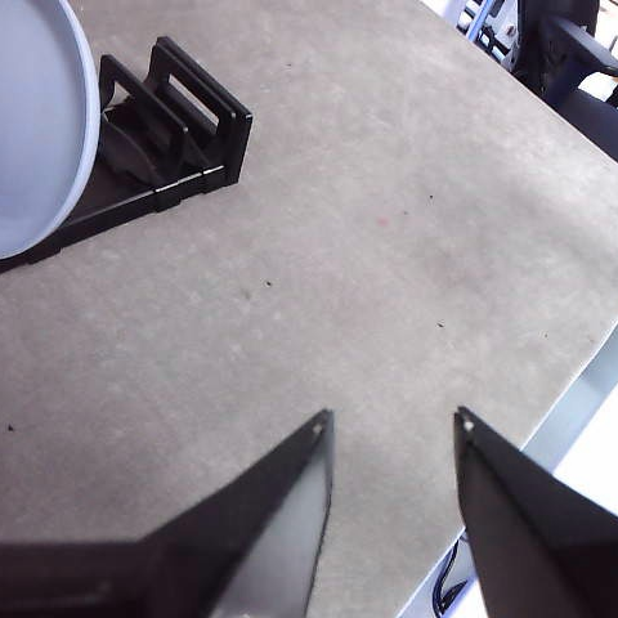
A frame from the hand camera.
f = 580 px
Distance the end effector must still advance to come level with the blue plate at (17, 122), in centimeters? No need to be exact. around 30 cm
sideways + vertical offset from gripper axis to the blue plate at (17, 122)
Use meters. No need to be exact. left 0.25 m, up 0.05 m
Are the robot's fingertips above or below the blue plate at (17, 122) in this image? below
